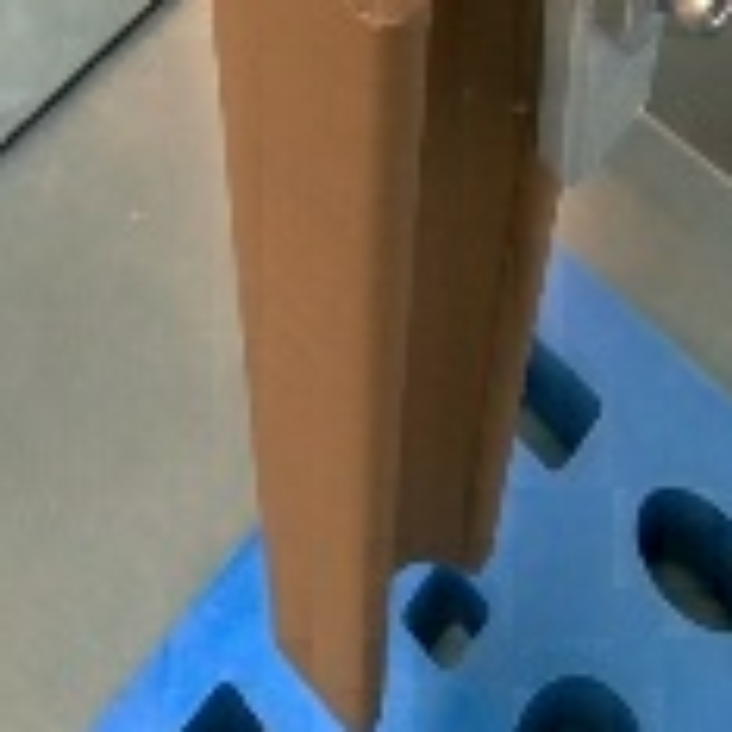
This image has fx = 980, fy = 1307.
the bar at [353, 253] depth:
123 mm
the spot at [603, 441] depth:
348 mm
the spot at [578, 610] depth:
327 mm
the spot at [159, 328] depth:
455 mm
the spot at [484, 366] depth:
180 mm
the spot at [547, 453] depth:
402 mm
